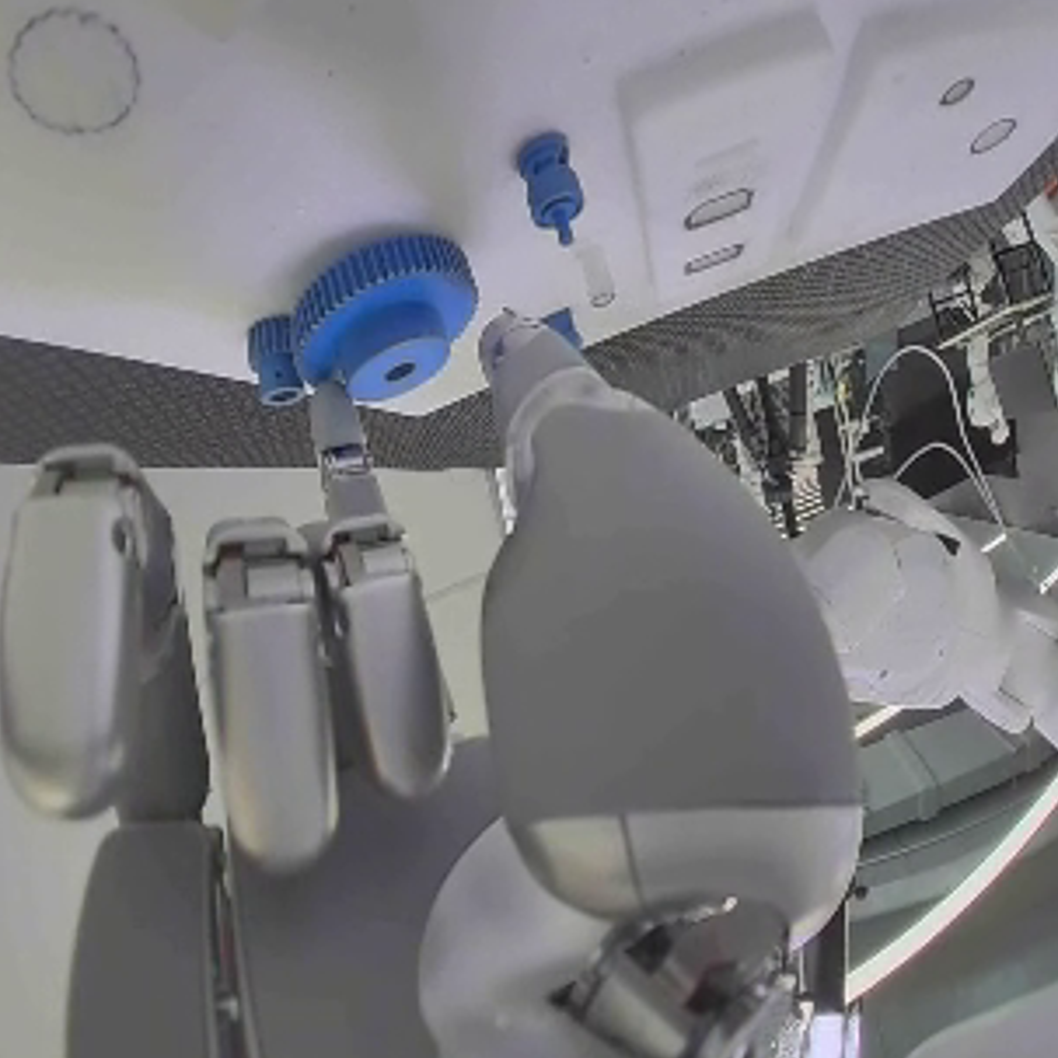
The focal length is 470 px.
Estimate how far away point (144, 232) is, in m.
0.091
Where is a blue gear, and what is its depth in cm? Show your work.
Position in the image: (382, 319)
Opposite edges: (299, 361), (470, 276)
Size in the image = √((470 − 299)² + (361 − 276)²) = 191 px
Physical size ≈ 5.6 cm
Depth = focal length × physical size / size in the image = 470 × 5.6 / 191 = 13.8 cm
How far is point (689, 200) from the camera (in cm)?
12.8
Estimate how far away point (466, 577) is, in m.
1.400
